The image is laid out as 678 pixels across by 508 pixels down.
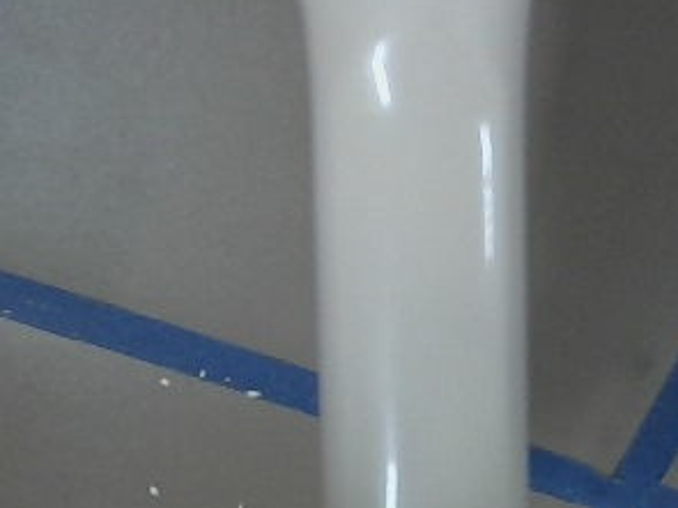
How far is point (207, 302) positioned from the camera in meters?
0.21

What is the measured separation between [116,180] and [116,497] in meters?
0.07

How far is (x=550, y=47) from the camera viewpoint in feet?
0.61

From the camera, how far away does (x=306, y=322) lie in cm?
20.9

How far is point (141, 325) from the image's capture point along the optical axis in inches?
8.32

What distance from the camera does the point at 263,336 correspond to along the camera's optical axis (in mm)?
211

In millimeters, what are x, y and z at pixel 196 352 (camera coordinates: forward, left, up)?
(213, 29, -20)

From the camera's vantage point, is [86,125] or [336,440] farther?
[86,125]

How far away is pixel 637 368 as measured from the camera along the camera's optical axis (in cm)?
20.8

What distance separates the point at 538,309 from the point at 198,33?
0.08m

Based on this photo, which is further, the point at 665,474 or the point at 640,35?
the point at 665,474

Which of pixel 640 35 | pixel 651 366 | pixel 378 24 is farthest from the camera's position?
pixel 651 366

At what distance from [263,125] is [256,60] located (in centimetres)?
1.1

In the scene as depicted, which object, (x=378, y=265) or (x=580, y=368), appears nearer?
(x=378, y=265)

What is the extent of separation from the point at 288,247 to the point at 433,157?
90 millimetres

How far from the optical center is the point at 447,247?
11.6 cm

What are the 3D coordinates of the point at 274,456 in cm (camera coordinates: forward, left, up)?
(22.1, 1.3, -4.2)

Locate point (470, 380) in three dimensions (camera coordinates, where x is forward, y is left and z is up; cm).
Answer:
(11.7, -1.4, -1.4)

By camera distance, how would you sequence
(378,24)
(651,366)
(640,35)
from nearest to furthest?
(378,24) → (640,35) → (651,366)

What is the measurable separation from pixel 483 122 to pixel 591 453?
0.388 feet

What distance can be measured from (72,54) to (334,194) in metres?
0.09

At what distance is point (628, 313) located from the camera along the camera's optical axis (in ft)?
0.67

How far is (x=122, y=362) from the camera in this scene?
0.21m
